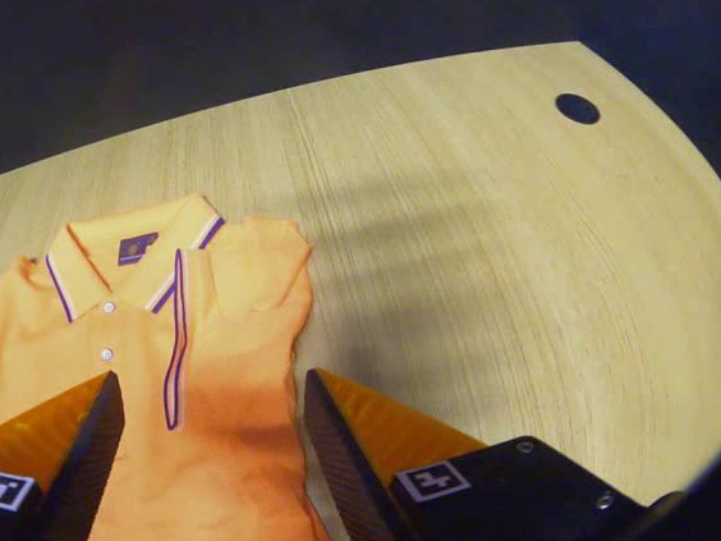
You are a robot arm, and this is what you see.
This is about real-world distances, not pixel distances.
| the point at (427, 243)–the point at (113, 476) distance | 29 centimetres |
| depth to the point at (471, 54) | 43 centimetres |
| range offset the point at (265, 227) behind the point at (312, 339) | 5 centimetres |
